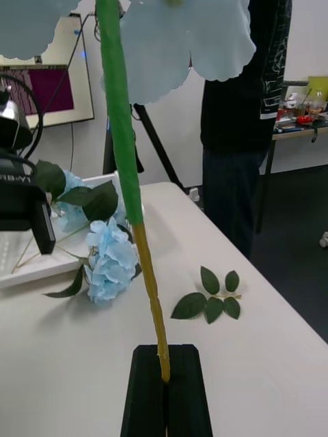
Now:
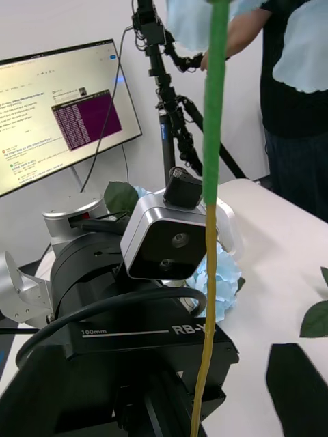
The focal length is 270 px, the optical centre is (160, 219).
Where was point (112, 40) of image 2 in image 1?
[79, 15]
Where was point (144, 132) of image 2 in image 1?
[96, 117]
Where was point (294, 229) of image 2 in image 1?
[196, 233]
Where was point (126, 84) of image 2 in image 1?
[86, 63]
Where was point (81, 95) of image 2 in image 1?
[35, 63]
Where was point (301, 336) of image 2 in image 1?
[171, 317]
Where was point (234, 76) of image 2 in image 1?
[191, 86]
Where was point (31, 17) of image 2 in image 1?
out of view
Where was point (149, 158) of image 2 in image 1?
[98, 143]
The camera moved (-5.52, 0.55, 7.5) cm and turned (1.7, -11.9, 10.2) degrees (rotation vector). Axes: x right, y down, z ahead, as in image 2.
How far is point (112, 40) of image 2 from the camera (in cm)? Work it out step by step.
Same point in image 1: (79, 15)
Lens distortion: too large to triangulate
Depth by eye ~ 170.9 cm
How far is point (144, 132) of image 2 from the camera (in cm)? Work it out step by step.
Same point in image 1: (96, 117)
Lens distortion: small
Without the rotation = (96, 117) rotated by (-1.7, 11.9, -10.2) degrees = (138, 137)
Disparity in x = 138 - 144 = -6 px, too small to triangulate
Depth by eye ~ 208.3 cm
